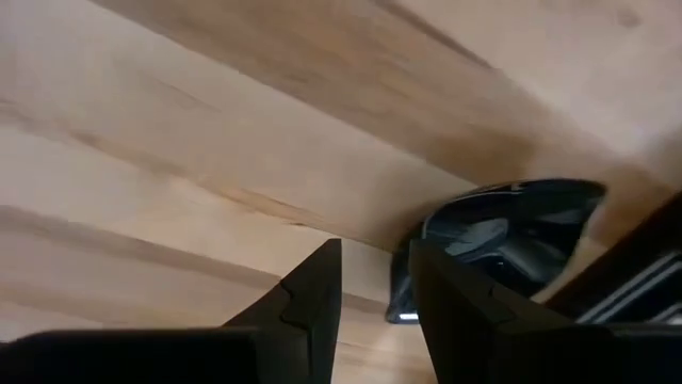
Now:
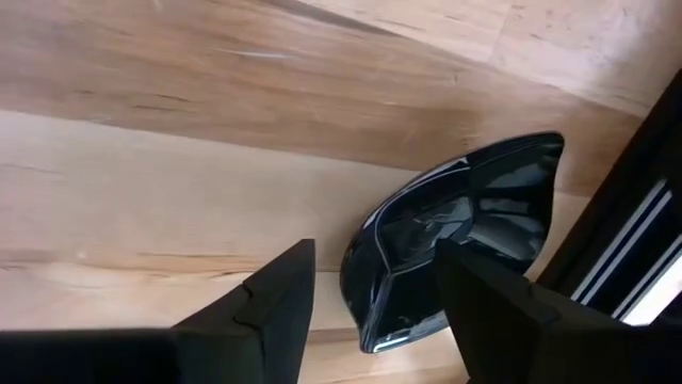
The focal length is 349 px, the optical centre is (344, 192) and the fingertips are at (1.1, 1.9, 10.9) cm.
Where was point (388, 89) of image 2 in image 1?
[477, 112]
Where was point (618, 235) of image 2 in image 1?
[624, 285]
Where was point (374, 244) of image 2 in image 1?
[420, 236]
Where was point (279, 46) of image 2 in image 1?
[412, 58]
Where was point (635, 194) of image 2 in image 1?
[650, 255]
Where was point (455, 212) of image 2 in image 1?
[494, 226]
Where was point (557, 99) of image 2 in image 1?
[606, 156]
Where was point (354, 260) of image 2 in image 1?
[405, 247]
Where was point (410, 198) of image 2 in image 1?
[464, 204]
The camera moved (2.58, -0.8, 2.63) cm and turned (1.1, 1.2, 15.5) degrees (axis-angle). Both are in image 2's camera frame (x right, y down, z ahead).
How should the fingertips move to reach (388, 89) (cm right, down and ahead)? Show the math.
In image 1: (477, 112)
Lens distortion: small
Without the rotation = (477, 112) rotated by (-1.1, -1.2, -15.5) degrees = (443, 88)
Parallax in x = 443 - 388 = 55 px
Pixels from centre = 443 - 344 = 99 px
Depth = (focal length * move right - pixels from centre * move ahead) / parallax = (349 * 2.58 - 99 * 2.63) / 55 = (900.42 - 260.37) / 55 = 640.05 / 55 = 11.6 cm
Right of the camera = (x - centre x) * depth / focal length = (388 - 344) * 11.6 / 349 = 1.5 cm
Down from the camera = (y - centre y) * depth / focal length = (89 - 192) * 11.6 / 349 = -3.4 cm
From the fingertips = (right, down, depth) - fingertips = (1.5, -3.4, 11.6) - (1.1, 1.9, 10.9) = (0.4, -5.3, 0.7) cm
Would closing now pinch that exact spot? no
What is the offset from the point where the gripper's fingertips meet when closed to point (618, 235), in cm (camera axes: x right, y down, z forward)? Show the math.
In image 1: (624, 285)
Lens distortion: small
Without the rotation = (624, 285) rotated by (-1.1, -1.2, -15.5) degrees = (628, 214)
Parallax in y = 214 - 235 = -21 px
Pixels from centre = 214 - 192 = 22 px
Depth = (focal length * move down - pixels from centre * move ahead) / parallax = (349 * (-0.8) - 22 * 2.63) / (-21) = (-279.2 - 57.86) / (-21) = -337.06 / (-21) = 16.1 cm
Right of the camera = (x - centre x) * depth / focal length = (618 - 344) * 16.1 / 349 = 12.6 cm
Down from the camera = (y - centre y) * depth / focal length = (235 - 192) * 16.1 / 349 = 2.0 cm
From the fingertips = (right, down, depth) - fingertips = (12.6, 2.0, 16.1) - (1.1, 1.9, 10.9) = (11.5, 0.1, 5.2) cm
Would closing now pinch that exact spot? no
